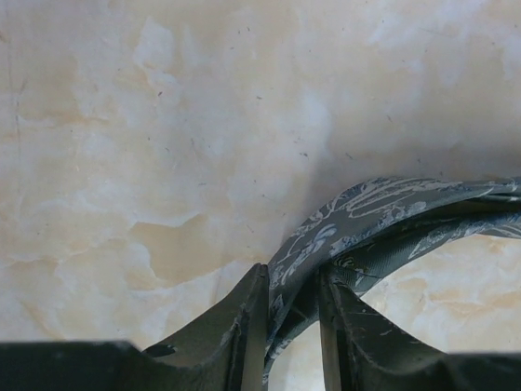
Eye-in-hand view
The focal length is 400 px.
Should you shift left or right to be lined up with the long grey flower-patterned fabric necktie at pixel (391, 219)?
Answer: right
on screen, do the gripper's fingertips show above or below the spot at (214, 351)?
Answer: above
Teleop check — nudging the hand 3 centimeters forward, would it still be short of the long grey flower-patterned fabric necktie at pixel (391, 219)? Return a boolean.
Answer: false
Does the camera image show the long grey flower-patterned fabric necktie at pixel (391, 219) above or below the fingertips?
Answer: above
